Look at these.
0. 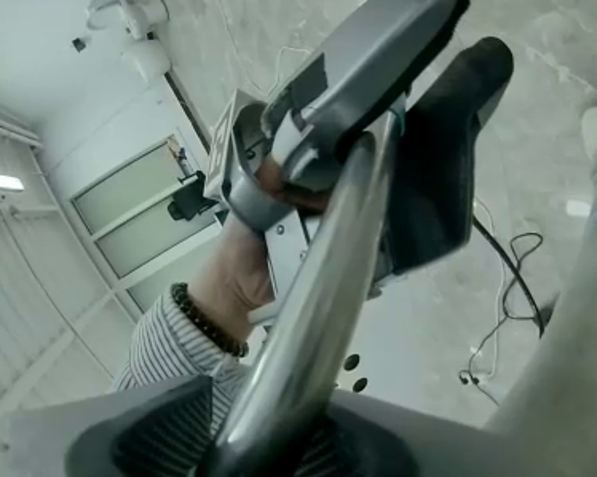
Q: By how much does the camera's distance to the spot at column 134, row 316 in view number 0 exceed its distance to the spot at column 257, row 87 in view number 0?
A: 199 cm.
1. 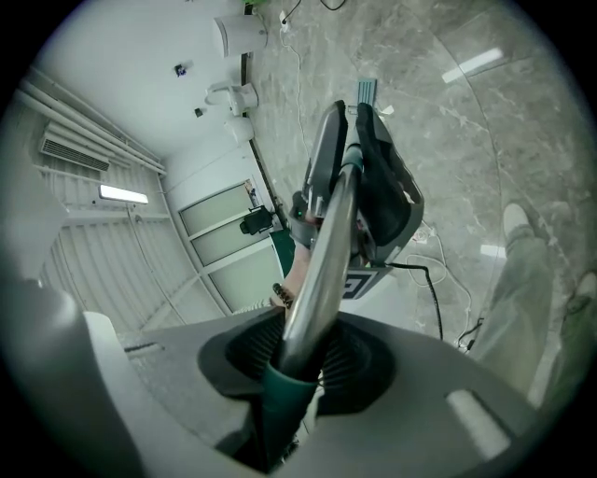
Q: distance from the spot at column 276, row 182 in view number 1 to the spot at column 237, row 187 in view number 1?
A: 133 cm.
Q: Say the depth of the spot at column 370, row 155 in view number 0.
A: 11 cm.
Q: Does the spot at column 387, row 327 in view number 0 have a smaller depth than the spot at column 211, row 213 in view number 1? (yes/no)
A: Yes.
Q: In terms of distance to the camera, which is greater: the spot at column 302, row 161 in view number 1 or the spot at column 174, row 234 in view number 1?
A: The spot at column 174, row 234 in view number 1.
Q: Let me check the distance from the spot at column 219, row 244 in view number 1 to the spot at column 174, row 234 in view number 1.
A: 127 cm.
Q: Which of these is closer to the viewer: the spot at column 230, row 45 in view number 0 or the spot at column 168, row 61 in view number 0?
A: The spot at column 230, row 45 in view number 0.
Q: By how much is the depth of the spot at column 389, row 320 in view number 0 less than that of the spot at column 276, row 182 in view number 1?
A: 143 cm.
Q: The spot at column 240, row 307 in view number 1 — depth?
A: 377 cm.
